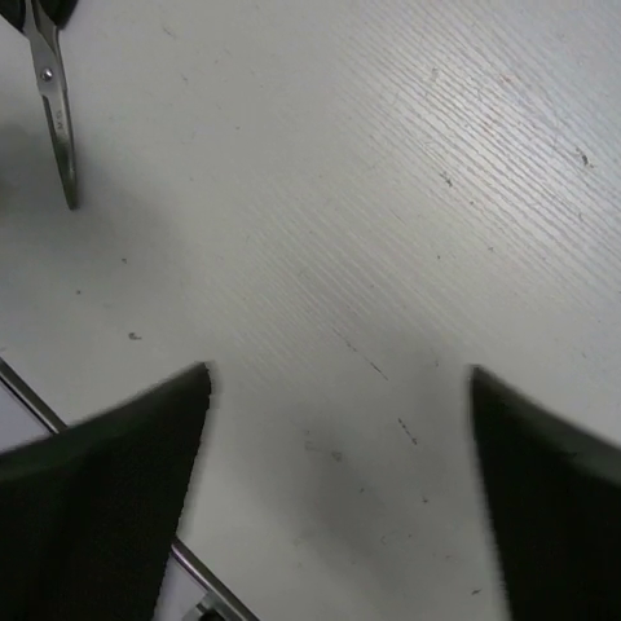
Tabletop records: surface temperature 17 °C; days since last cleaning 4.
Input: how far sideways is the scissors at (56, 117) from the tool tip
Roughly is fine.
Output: From here, 0.16 m to the left.
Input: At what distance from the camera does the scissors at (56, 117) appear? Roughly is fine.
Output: It's roughly 0.27 m from the lens.
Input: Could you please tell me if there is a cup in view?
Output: No, there isn't.
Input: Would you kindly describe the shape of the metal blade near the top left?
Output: It is long and narrow, tapering towards its tip.
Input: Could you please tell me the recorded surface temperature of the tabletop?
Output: 17 °C
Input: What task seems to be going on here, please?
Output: Possibly reaching for the scissors, though it's unclear.
